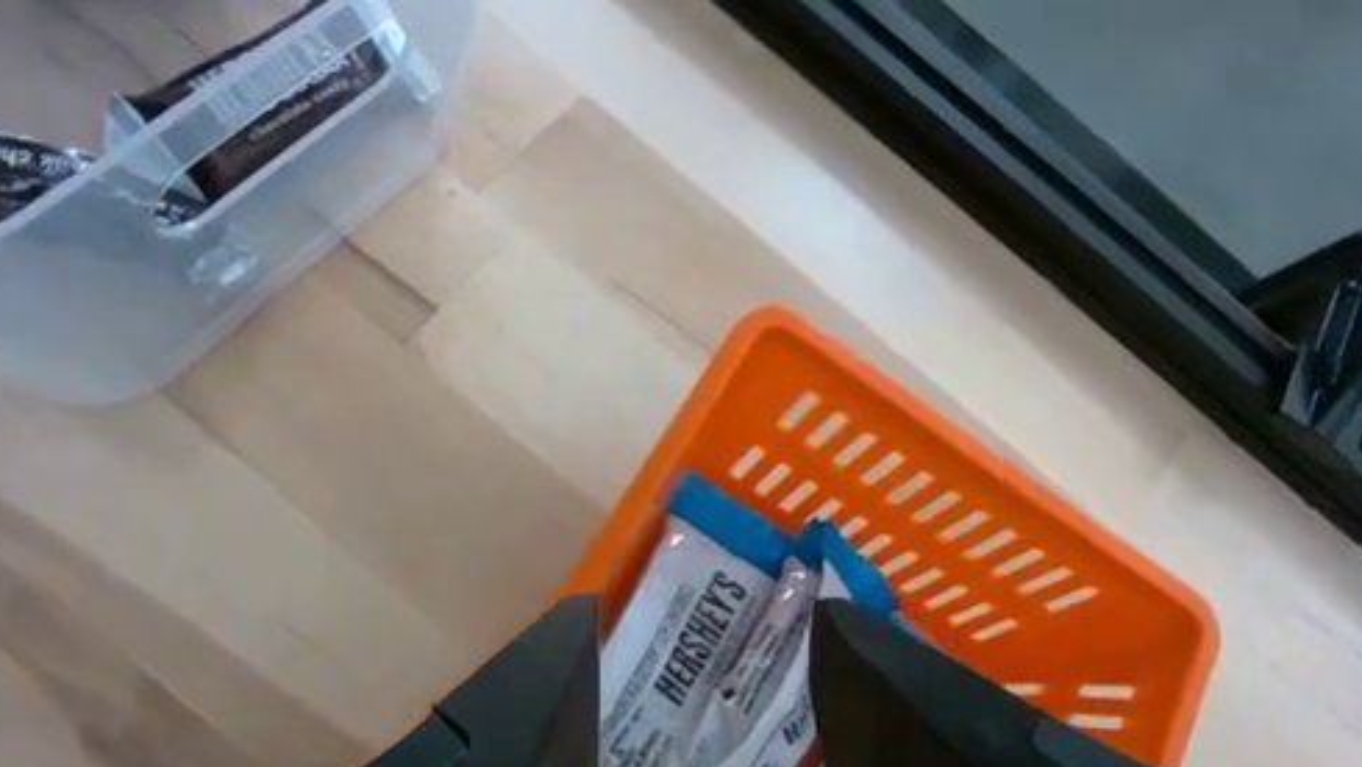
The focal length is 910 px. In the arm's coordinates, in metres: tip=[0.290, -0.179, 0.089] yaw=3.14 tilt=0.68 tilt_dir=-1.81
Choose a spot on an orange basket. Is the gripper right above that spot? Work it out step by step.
Orange basket: pixel (1027, 587)
Going straight down, the gripper lands at: (623, 701)
Offset right in the image ≈ 0.085 m
Offset up in the image ≈ 0.024 m
Image right, in the arm's axes = (cos(yaw), sin(yaw)) = (cos(3.14), sin(3.14)) = (-1.000, 0.002)
Image up, in the arm's axes = (-sin(yaw), cos(yaw)) = (-0.002, -1.000)
Move = offset right × image right + offset up × image up = 0.085 × (-1.000, 0.002) + 0.024 × (-0.002, -1.000) = (-0.085, -0.024) m
New position = tip + move = (0.290, -0.179) + (-0.085, -0.024) = (0.205, -0.203) m
Distance to move = √((-0.085)² + (-0.024)²) = 0.088 m
Lined up (within 0.02 m)? 0.088 ≥ 0.02, so no
